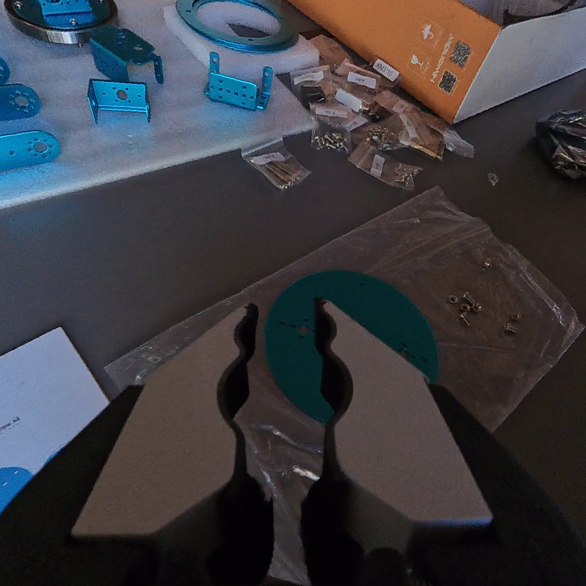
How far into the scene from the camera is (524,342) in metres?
0.29

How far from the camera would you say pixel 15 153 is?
29.5cm

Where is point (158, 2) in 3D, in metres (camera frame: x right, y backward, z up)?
(-0.144, -0.474, 0.303)

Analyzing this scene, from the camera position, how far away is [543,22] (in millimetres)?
410

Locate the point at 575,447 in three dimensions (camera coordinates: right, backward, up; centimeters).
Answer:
(18.3, -24.6, -10.3)

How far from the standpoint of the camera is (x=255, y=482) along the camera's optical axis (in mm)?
203

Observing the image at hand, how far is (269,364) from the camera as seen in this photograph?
24.6 cm

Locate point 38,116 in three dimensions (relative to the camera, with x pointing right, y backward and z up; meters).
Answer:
(-0.203, -0.339, 0.135)

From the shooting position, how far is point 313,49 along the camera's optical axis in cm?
44.6

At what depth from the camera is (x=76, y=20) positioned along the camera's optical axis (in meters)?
0.39

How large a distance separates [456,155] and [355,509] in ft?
1.35

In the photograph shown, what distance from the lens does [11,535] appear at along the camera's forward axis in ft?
0.19

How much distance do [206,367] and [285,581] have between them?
14.9 centimetres

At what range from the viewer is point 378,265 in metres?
0.31

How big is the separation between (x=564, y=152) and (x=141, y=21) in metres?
0.44
